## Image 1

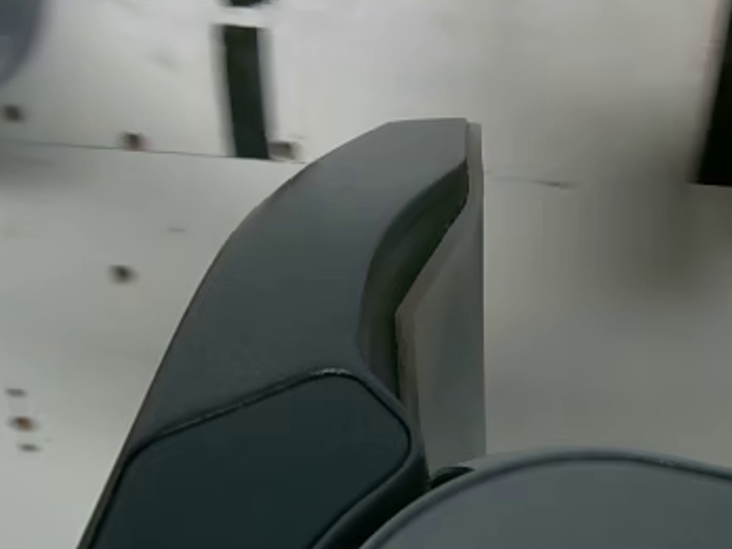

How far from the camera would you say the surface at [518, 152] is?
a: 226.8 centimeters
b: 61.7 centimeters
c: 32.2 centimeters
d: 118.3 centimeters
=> c
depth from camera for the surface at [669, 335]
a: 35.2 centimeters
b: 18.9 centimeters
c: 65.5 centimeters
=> a
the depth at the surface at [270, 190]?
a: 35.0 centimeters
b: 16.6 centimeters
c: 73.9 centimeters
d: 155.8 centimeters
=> a
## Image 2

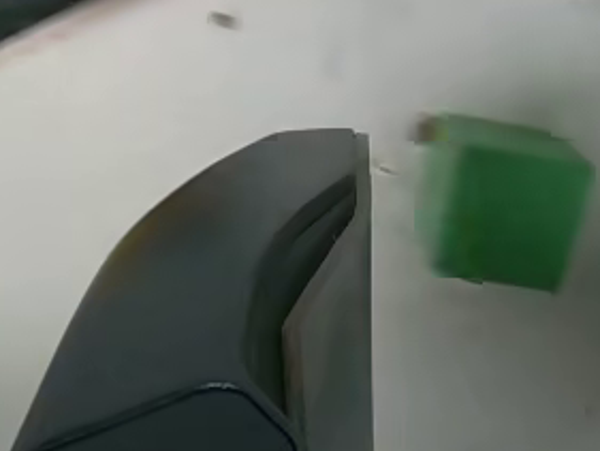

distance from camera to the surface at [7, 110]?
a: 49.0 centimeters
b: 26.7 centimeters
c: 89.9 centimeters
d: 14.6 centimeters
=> b
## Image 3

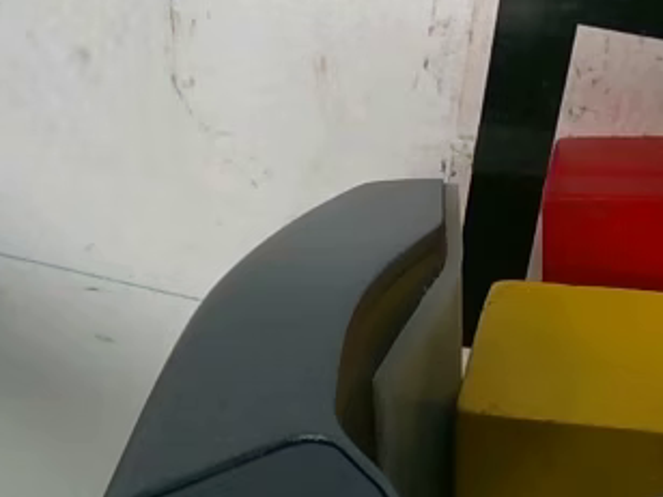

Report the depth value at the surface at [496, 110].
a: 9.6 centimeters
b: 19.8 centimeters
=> b
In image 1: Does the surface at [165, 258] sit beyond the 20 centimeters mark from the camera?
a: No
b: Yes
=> b
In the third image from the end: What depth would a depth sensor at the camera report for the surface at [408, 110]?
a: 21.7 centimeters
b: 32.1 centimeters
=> b
